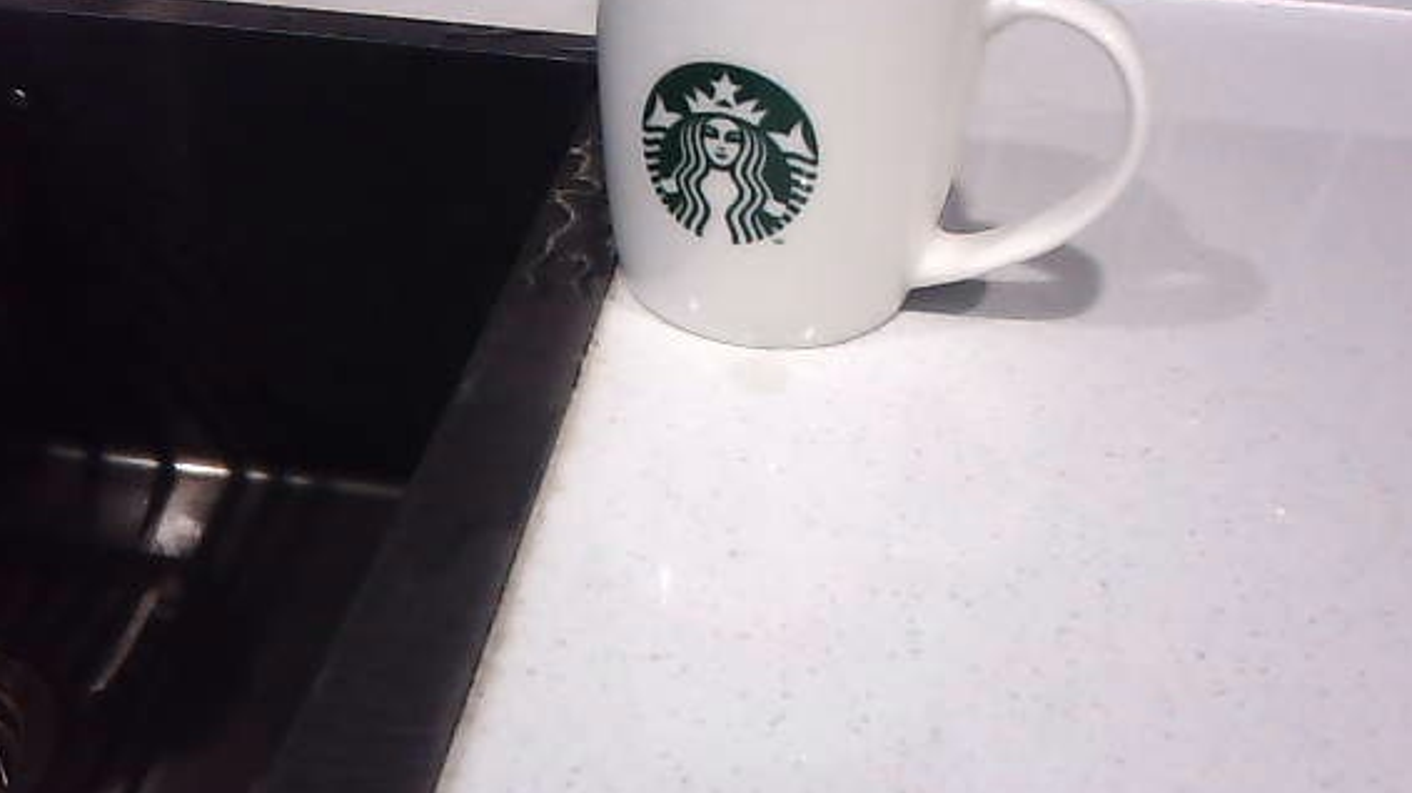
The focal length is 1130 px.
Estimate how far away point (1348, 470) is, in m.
0.241
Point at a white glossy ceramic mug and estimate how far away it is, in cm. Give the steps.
Pixel: (792, 96)
Endpoints: (599, 97), (1148, 97)
Span in pixels = 1148 - 599 = 549 px
Physical span: about 11.5 cm
Depth = focal length * physical span / span in pixels = 1130 * 11.5 / 549 = 23.7 cm
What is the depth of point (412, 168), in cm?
41.6
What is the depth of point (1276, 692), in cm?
19.5
